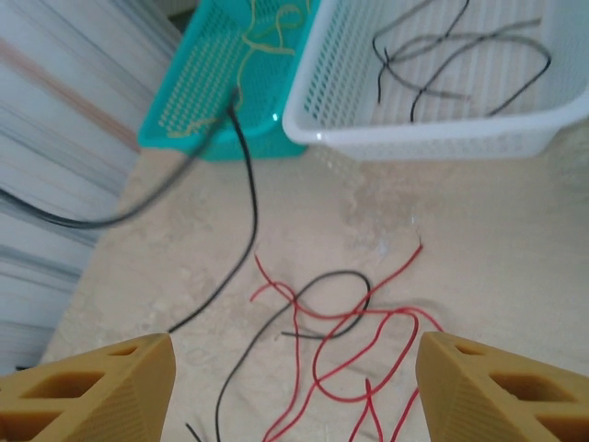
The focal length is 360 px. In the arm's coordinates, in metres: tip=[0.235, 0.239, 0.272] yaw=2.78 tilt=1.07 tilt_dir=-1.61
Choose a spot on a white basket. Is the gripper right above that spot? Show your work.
White basket: at (334, 110)
Going straight down, the gripper lands at: (458, 400)
Gap right in the image ~ -0.065 m
Gap up in the image ~ 0.300 m
Image right, in the arm's axes = (cos(yaw), sin(yaw)) = (cos(2.78), sin(2.78)) = (-0.935, 0.354)
Image up, in the arm's axes = (-sin(yaw), cos(yaw)) = (-0.354, -0.935)
Move = gap right * image right + gap up * image up = -0.065 * (-0.935, 0.354) + 0.300 * (-0.354, -0.935) = (-0.045, -0.304) m
Goal = tip + move = (0.235, 0.239) + (-0.045, -0.304) = (0.190, -0.065) m
Length of the move = sqrt((-0.045)**2 + (-0.304)**2) = 0.307 m
Lined up (within 0.02 m)? 0.307 >= 0.02, so no
